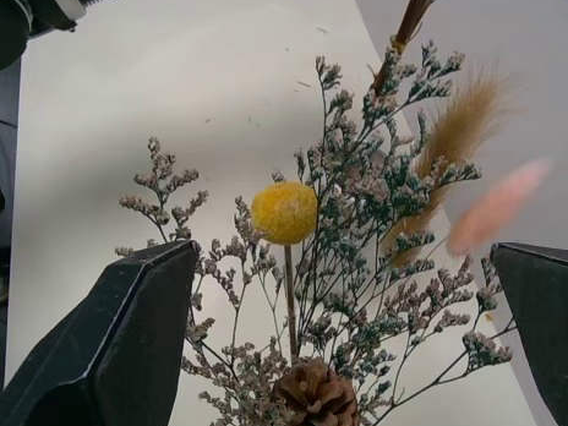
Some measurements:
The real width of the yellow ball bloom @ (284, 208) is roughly 21 millimeters.
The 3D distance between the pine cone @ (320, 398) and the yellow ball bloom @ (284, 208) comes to 73 millimeters.
